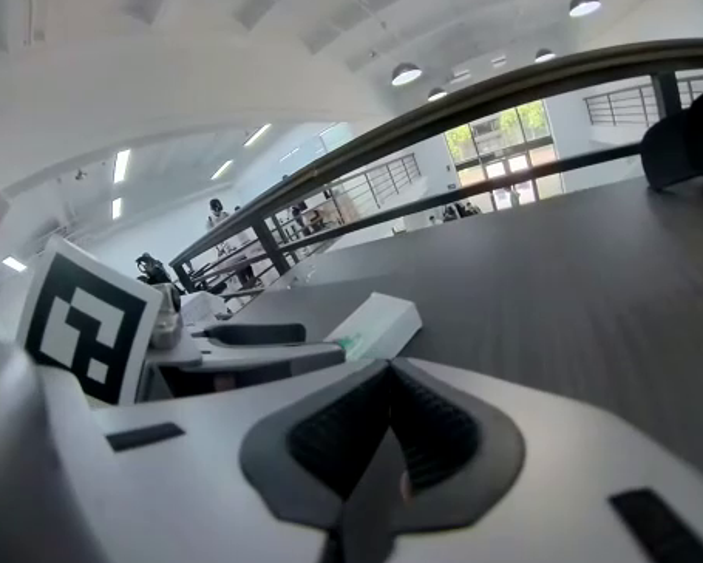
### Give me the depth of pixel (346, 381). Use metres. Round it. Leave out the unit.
0.09

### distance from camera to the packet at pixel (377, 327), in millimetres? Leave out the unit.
233

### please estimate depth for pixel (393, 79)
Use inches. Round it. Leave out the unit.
110

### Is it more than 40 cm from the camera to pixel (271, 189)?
yep

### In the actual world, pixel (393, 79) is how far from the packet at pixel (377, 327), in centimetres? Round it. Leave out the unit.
412

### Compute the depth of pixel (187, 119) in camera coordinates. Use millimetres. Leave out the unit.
1911

